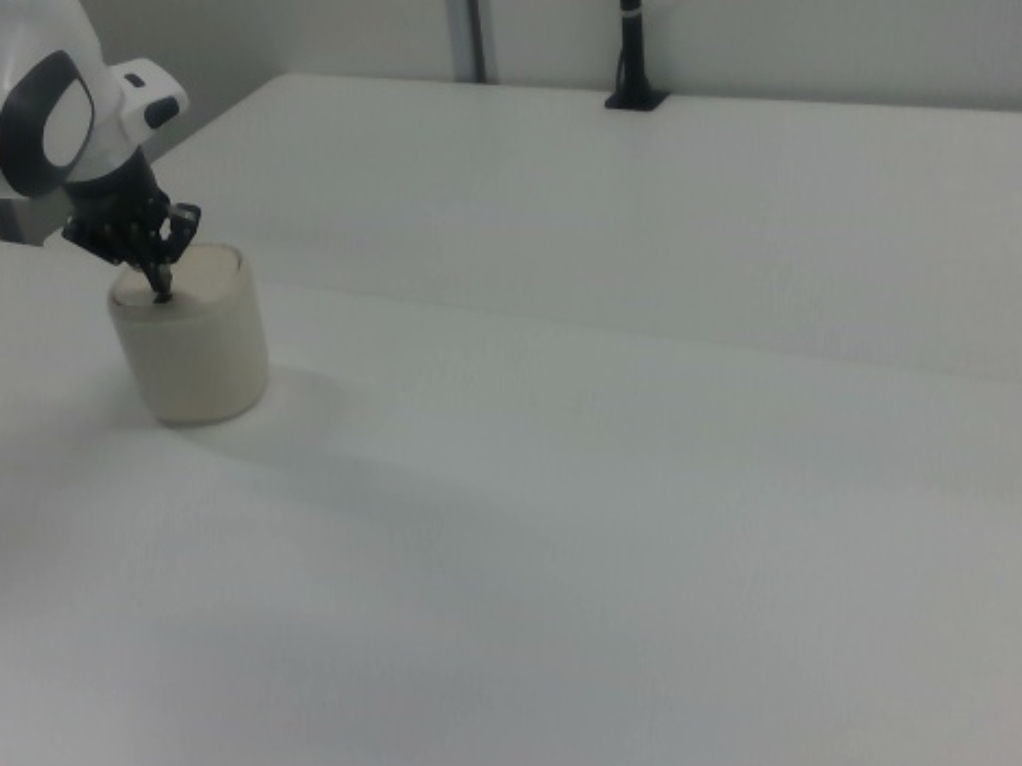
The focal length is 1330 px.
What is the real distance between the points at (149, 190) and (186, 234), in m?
0.056
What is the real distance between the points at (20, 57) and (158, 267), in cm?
30.8
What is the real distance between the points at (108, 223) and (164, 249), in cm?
6.2
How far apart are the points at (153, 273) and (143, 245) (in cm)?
4.8
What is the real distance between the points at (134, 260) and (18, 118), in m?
0.289
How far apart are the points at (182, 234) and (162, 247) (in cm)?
4.1
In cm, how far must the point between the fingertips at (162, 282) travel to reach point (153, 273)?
2.8
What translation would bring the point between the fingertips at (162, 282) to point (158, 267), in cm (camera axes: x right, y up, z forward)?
0.2, 1.2, -2.9
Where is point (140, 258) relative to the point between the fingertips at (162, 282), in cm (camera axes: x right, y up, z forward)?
-1.1, 1.9, -4.3
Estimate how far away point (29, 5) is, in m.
0.961
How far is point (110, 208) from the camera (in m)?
1.127
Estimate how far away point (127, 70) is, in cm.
111.6
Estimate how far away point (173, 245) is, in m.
1.198
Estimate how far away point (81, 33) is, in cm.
101.1
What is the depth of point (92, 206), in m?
1.126
